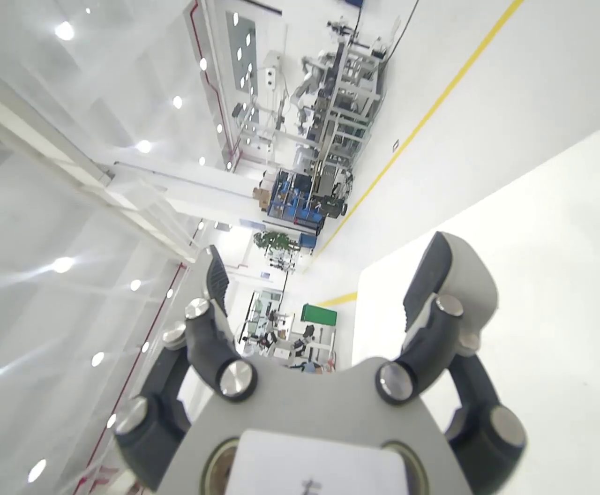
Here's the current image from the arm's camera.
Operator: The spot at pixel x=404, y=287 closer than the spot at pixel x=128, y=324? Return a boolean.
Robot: True
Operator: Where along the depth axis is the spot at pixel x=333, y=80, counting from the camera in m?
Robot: Roughly 3.55 m.
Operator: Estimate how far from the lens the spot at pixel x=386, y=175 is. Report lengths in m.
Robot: Roughly 2.56 m.
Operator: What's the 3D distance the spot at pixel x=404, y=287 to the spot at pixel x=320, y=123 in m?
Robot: Roughly 4.22 m.
